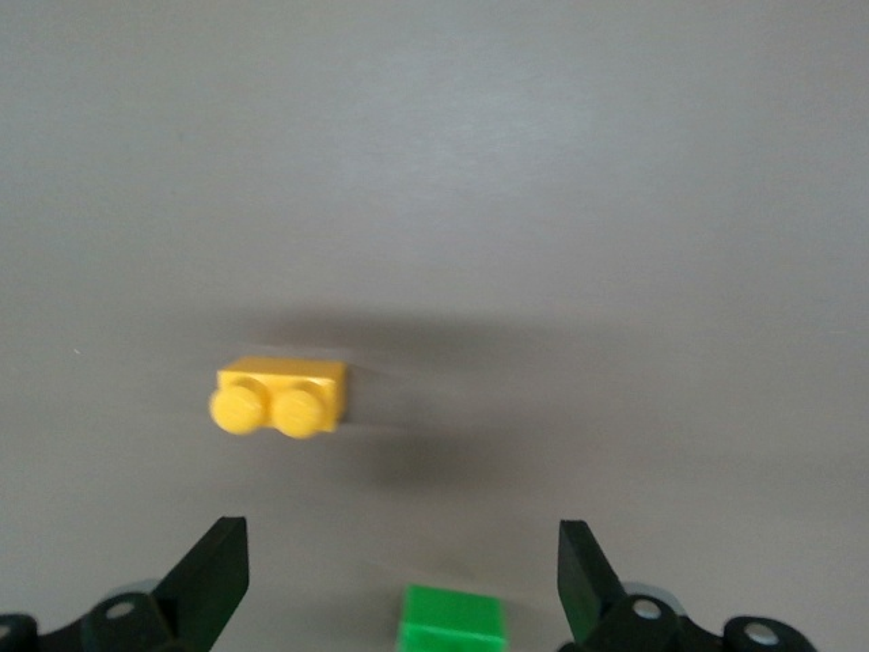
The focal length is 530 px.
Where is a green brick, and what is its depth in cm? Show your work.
Pixel: (441, 621)
Edge pixels: (402, 618), (503, 618)
Size in pixels = 503 − 402 = 101 px
Actual size ≈ 6.5 cm
Distance from the camera = focal length × actual size / size in pixels = 530 × 6.5 / 101 = 34.1 cm
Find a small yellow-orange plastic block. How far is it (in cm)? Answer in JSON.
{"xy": [296, 397], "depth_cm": 27.3}
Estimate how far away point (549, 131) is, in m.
0.295
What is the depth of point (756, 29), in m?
0.286
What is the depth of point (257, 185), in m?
0.299
